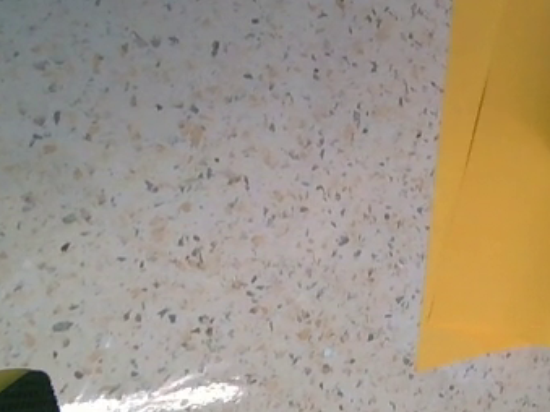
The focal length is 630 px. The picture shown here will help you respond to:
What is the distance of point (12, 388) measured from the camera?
88 mm

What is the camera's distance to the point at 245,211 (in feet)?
0.623

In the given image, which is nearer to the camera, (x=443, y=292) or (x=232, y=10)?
(x=232, y=10)

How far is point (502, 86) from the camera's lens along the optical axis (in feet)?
0.800

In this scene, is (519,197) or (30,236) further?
(519,197)

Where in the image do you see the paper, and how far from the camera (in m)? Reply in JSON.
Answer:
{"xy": [528, 141], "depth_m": 0.254}

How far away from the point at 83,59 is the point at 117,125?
0.71 inches

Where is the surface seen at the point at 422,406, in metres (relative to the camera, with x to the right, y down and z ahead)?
(0.059, 0.079, 0.249)

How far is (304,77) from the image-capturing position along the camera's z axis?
193mm

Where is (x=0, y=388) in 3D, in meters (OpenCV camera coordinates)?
(-0.035, 0.023, 0.086)

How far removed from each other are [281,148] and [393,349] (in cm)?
9.2

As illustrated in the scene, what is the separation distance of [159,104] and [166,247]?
1.52 inches

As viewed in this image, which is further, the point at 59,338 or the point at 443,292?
the point at 443,292

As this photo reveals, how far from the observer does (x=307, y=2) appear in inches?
7.44

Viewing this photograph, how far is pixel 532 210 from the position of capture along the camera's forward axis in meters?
0.262

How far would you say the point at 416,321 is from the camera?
239 millimetres

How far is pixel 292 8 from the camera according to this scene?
7.36 inches
